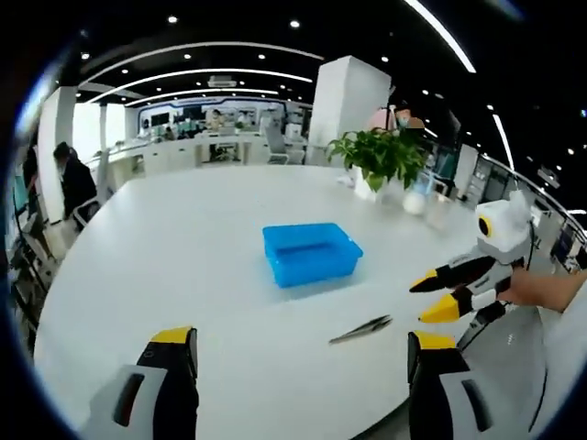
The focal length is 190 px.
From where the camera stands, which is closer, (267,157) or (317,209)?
(317,209)

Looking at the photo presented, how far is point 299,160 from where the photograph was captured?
320.4 cm

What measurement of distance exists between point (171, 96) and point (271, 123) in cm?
379.4

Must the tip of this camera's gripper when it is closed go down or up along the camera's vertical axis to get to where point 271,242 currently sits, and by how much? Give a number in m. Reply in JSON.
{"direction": "up", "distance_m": 0.047}

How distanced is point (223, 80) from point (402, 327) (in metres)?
5.845

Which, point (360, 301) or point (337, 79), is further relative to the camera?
point (337, 79)

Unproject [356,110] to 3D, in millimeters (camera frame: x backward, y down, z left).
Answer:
(-2548, -2038, -849)

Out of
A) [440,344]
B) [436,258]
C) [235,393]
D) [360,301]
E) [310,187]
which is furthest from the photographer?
[310,187]

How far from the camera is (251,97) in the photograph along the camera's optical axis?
4.250 meters

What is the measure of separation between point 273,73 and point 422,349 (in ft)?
16.981

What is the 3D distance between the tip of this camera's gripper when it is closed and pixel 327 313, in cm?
19.4

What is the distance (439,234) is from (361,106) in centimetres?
286.7

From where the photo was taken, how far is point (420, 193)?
702 mm

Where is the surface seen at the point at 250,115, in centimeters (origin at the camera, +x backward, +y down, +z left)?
(-449.7, -341.9, 147.1)

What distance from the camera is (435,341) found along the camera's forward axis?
0.074 metres

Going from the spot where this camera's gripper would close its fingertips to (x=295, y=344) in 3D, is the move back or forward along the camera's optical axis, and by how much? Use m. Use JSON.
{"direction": "forward", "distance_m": 0.126}

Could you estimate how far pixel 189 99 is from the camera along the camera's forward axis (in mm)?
3623

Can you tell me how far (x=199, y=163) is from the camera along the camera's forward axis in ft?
7.825

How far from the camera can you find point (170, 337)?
0.075m

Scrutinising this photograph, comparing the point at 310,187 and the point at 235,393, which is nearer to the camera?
the point at 235,393

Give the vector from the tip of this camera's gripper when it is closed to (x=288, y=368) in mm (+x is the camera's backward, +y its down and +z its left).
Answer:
(-93, 111, 23)

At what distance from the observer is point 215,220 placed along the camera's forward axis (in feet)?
1.574

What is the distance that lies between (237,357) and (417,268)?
0.443 m

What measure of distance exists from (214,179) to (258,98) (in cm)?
516.3

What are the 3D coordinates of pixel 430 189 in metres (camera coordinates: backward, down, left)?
(-0.674, -0.203, -0.537)

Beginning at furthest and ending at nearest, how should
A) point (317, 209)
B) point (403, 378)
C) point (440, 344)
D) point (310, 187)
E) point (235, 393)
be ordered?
point (310, 187)
point (317, 209)
point (403, 378)
point (235, 393)
point (440, 344)

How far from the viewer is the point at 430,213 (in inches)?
26.65
